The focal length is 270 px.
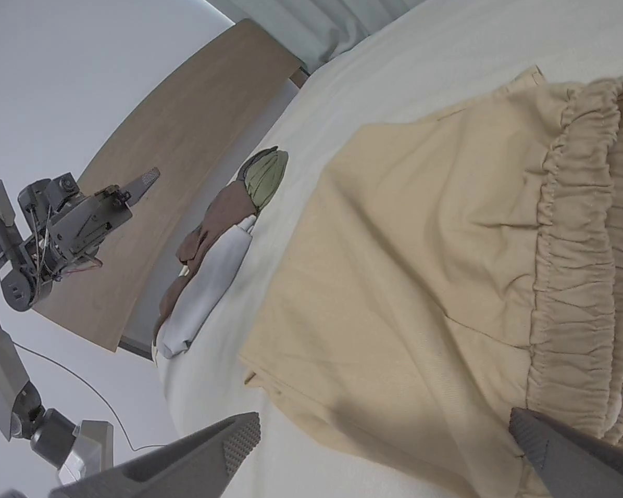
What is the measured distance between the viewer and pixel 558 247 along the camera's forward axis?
67 mm

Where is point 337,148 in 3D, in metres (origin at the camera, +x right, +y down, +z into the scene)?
(0.033, -0.147, 0.391)

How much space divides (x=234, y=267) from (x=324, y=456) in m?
0.363

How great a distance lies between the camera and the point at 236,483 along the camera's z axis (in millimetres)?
192

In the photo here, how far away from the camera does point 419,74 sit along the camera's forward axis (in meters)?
0.337

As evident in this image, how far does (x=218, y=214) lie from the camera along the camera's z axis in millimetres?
612

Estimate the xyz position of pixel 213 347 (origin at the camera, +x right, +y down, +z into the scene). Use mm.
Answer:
(-141, 133, 366)

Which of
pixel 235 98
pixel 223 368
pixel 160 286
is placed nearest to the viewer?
pixel 223 368

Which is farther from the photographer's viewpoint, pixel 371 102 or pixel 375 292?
pixel 371 102

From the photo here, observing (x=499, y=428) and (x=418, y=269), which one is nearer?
(x=499, y=428)

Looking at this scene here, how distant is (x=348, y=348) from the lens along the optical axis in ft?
0.438

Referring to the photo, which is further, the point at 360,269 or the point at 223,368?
the point at 223,368

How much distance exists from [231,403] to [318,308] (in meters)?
0.179

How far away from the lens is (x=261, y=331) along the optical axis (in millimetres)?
200

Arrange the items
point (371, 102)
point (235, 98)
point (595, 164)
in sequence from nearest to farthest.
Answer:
point (595, 164) < point (371, 102) < point (235, 98)

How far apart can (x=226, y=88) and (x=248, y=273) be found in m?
1.038

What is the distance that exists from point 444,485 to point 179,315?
1.640 ft

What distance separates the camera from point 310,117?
0.684 m

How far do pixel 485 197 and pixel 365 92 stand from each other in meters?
0.435

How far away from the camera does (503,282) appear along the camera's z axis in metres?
0.087

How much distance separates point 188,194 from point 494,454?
1102 mm

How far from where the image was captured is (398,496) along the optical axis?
94 mm

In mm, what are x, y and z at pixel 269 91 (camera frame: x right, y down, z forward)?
(-220, -723, 1203)
